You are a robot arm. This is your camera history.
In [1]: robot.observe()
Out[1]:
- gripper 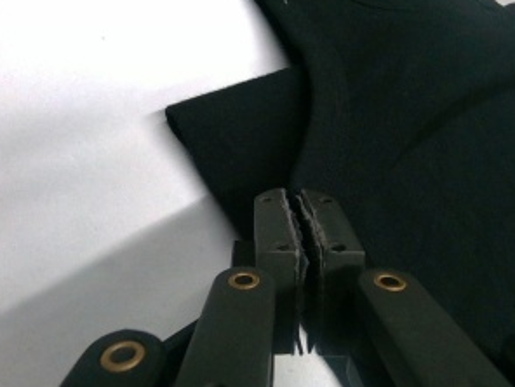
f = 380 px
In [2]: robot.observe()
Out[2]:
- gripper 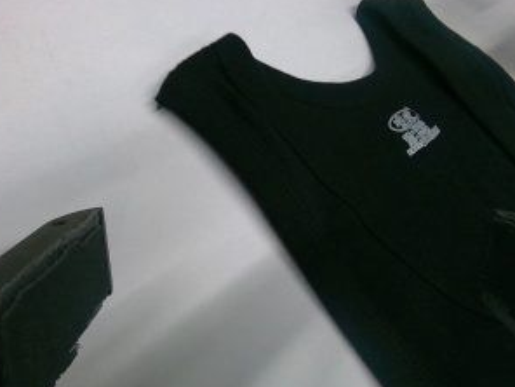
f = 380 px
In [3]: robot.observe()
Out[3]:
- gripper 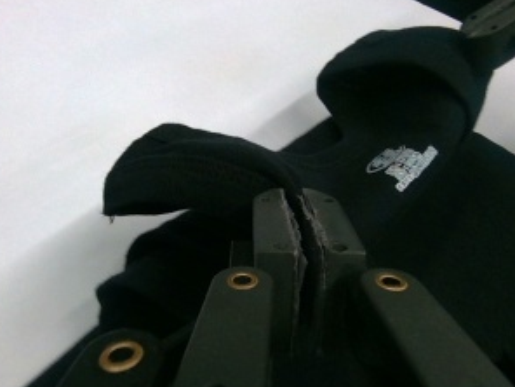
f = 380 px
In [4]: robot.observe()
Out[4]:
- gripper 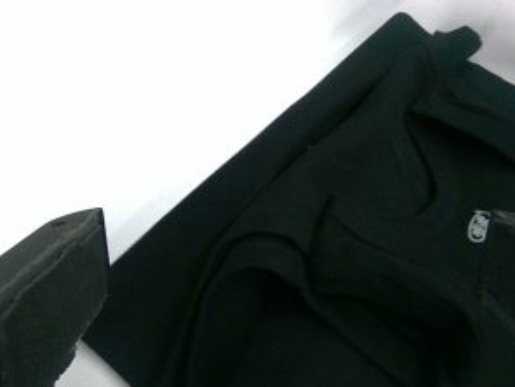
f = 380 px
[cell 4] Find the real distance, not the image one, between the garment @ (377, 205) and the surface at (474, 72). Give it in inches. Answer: 8in
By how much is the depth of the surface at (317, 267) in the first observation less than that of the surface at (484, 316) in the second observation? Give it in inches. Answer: 3in
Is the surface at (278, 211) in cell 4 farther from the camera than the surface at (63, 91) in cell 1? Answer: yep
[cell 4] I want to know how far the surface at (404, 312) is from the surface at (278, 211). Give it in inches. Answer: 3in
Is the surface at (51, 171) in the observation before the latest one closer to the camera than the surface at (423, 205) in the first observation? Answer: nope
